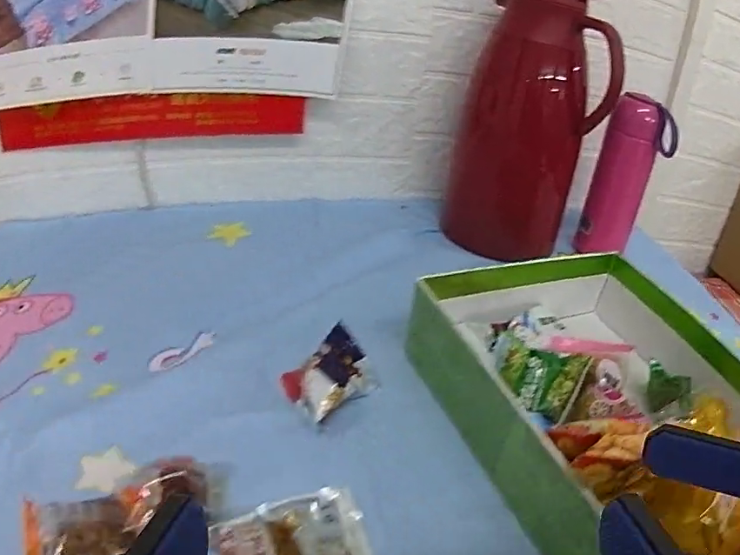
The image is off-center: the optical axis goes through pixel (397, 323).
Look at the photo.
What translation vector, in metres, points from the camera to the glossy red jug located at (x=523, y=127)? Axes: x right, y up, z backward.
(0.118, 0.221, -0.485)
